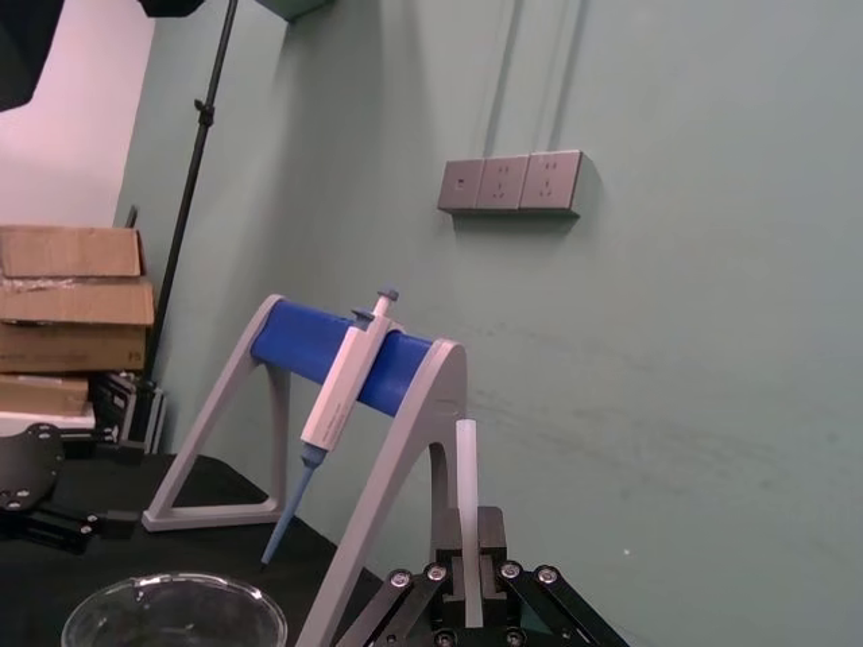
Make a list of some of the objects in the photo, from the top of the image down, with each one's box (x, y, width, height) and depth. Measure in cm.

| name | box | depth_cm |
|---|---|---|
| black tripod stand | [128, 0, 111, 450] | 111.8 |
| wall power socket | [438, 150, 151, 67] | 77.8 |
| cardboard box | [0, 226, 154, 146] | 157.5 |
| white pipette | [262, 290, 140, 277] | 44.4 |
| blue and gray pipette stand | [143, 295, 324, 352] | 40.7 |
| cardboard box | [0, 375, 88, 42] | 152.5 |
| clear glass petri dish | [61, 573, 226, 74] | 27.2 |

